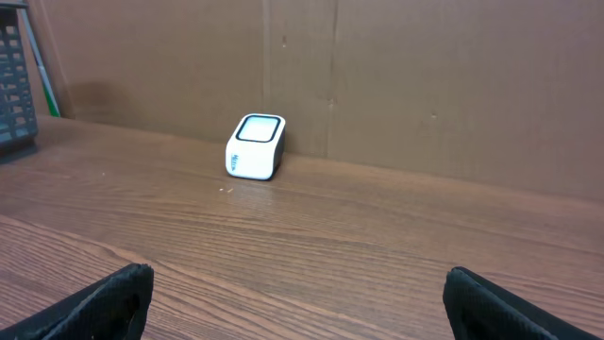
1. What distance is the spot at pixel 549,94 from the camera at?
492 mm
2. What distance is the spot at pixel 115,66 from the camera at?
774 mm
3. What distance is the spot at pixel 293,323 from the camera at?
296 mm
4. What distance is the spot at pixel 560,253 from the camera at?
400 mm
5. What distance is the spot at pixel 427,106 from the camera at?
559 mm
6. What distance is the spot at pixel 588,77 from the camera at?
468 mm
